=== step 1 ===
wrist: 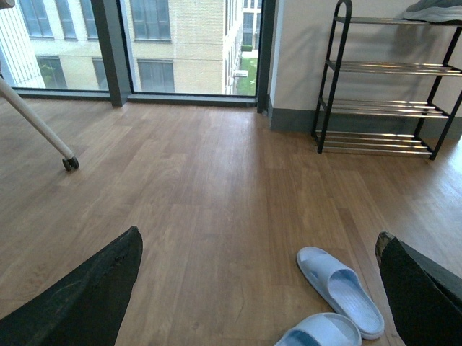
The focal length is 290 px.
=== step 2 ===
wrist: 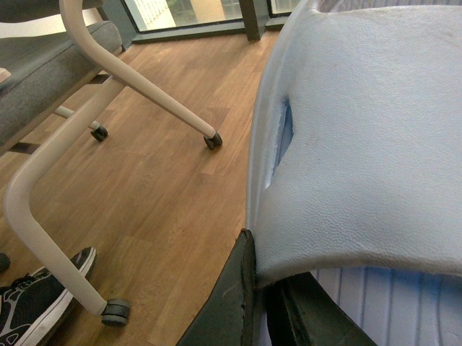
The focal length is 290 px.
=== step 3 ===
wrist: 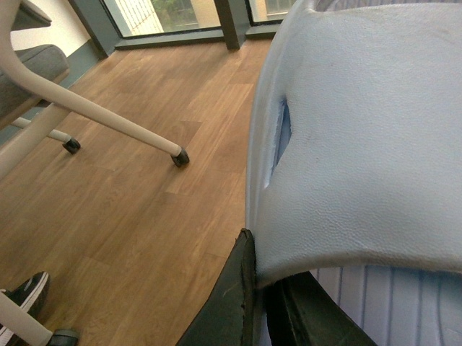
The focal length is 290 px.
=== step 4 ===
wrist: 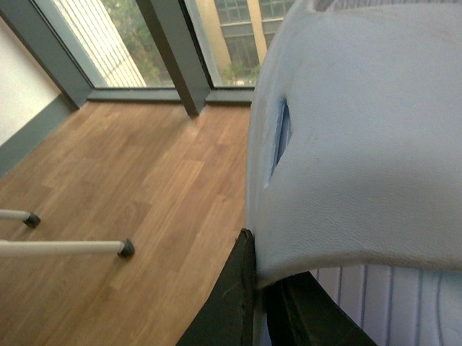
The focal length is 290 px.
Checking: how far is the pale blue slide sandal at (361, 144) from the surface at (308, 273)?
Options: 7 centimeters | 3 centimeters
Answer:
3 centimeters
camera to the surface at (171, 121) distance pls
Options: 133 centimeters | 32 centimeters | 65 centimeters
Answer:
133 centimeters
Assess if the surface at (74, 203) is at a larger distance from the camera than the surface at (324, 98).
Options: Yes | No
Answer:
Yes
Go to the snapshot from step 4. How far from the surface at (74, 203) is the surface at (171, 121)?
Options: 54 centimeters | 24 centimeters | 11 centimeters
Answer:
54 centimeters
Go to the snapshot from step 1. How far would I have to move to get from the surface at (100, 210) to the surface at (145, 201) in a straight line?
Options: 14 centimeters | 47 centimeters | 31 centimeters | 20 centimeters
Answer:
14 centimeters
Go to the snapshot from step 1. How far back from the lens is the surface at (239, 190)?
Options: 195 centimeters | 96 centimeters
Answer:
96 centimeters
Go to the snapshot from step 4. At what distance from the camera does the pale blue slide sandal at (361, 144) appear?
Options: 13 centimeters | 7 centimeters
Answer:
7 centimeters
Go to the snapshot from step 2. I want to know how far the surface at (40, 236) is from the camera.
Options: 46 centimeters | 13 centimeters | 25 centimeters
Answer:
46 centimeters
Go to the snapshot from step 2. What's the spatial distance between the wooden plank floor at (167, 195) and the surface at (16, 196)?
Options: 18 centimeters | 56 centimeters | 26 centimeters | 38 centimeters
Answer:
38 centimeters
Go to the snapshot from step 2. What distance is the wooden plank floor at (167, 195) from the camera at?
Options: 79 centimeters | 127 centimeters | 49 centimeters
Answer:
79 centimeters
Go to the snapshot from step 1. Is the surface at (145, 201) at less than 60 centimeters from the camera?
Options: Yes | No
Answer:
No
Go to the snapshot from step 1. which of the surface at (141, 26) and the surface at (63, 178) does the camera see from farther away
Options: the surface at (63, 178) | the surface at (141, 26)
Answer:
the surface at (141, 26)
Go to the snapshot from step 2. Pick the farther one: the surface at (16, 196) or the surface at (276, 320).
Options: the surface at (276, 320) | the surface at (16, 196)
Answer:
the surface at (16, 196)
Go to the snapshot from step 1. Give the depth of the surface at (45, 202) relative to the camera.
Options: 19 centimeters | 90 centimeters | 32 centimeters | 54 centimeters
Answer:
90 centimeters
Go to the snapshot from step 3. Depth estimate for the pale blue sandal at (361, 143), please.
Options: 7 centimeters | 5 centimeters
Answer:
7 centimeters
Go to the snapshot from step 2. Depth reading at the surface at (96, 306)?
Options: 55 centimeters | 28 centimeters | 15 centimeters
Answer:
55 centimeters
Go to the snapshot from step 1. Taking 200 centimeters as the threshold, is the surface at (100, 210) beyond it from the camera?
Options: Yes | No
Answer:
No
